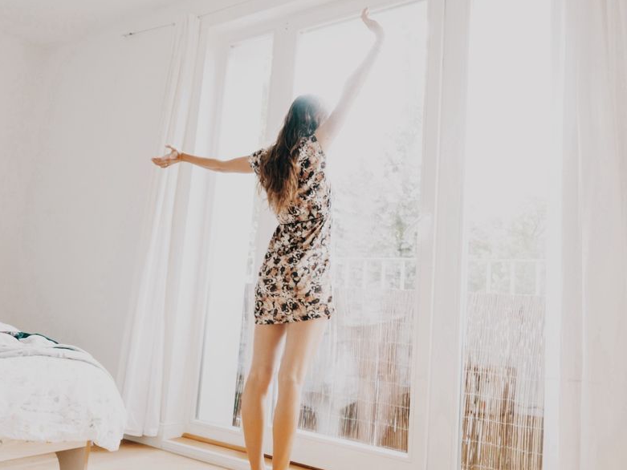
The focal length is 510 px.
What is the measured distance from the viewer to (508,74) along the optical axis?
2.19 m

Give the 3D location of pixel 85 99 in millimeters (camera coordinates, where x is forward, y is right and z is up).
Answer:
(3906, -1720, 1024)

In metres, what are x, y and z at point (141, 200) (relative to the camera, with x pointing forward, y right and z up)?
(3.29, -1.09, 0.22)

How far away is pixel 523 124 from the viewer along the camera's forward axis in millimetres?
2140

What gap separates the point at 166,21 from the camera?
3.40m

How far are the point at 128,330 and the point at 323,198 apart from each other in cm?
160

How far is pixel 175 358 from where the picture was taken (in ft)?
9.63

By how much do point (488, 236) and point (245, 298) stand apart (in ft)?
4.65

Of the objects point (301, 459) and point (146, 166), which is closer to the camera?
point (301, 459)

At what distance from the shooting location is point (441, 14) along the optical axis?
2307mm

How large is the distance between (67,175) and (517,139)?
3.22 meters

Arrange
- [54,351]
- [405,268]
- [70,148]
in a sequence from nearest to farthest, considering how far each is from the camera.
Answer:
[54,351], [405,268], [70,148]

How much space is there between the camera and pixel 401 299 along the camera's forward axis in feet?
7.67

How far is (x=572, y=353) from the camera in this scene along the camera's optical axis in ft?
5.49

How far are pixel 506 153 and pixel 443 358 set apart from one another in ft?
3.03

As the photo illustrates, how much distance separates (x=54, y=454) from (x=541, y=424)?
226cm

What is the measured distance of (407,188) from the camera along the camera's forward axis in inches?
94.3

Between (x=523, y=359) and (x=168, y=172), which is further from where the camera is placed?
(x=168, y=172)

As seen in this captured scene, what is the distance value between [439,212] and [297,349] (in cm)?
87

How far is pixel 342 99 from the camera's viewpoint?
1.86 meters

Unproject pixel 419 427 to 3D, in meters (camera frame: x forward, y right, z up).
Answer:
(2.10, 0.44, -0.80)

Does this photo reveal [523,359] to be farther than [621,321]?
Yes

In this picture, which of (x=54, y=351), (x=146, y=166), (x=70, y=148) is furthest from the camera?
(x=70, y=148)
